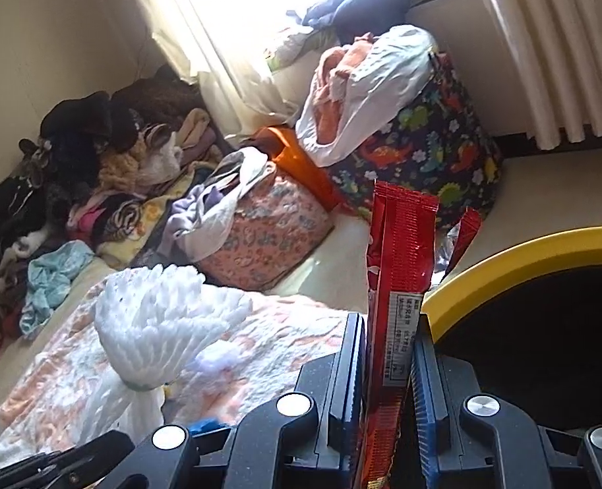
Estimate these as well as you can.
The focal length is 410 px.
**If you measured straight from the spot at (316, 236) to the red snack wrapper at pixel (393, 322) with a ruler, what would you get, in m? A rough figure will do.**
1.50

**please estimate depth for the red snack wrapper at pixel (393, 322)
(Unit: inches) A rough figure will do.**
4

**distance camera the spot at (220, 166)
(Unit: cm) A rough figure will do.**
170

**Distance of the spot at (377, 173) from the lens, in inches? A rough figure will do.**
45

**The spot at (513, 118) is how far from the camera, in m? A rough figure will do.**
1.16

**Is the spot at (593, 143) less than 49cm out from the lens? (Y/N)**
N

